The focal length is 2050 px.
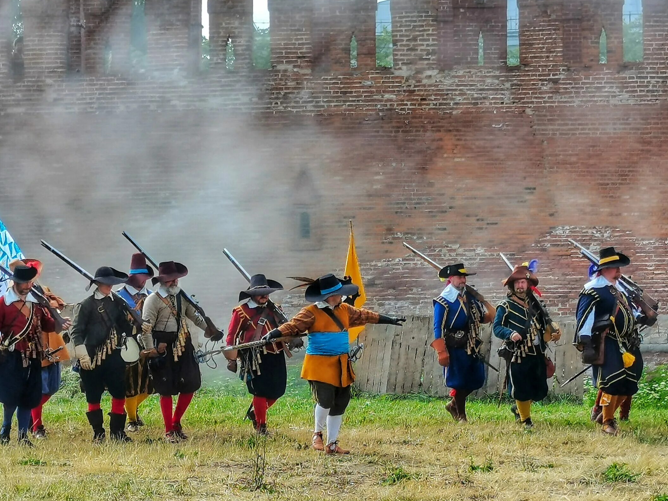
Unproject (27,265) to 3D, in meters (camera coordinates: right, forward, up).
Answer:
(-3.04, 20.30, -0.15)

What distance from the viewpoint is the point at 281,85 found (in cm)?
3190

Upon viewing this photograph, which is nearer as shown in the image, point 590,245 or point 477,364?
point 477,364

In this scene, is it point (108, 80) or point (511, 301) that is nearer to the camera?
point (511, 301)

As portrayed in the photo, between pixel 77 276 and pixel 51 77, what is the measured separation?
10.5 ft

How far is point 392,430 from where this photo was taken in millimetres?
20467

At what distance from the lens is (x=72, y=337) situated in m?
19.0

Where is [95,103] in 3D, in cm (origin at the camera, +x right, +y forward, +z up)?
(-377, 3232, 232)

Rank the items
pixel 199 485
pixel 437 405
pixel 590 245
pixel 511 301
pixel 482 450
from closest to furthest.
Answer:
pixel 199 485 → pixel 482 450 → pixel 511 301 → pixel 437 405 → pixel 590 245

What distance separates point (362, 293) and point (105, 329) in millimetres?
9346

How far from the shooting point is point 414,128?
31.4 meters

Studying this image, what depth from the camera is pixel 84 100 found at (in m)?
32.3

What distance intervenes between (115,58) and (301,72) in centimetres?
299

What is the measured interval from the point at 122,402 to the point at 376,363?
9.21m

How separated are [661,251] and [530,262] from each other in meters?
5.66

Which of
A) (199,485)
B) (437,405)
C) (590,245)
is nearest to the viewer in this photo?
(199,485)

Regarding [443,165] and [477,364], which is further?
[443,165]

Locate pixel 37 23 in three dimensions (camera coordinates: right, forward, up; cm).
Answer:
(-474, 3272, 363)

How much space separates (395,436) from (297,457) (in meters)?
2.85

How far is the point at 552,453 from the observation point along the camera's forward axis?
1751 centimetres

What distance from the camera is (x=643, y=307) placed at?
2131cm

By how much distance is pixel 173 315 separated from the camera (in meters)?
20.0

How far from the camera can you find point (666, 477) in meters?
15.0
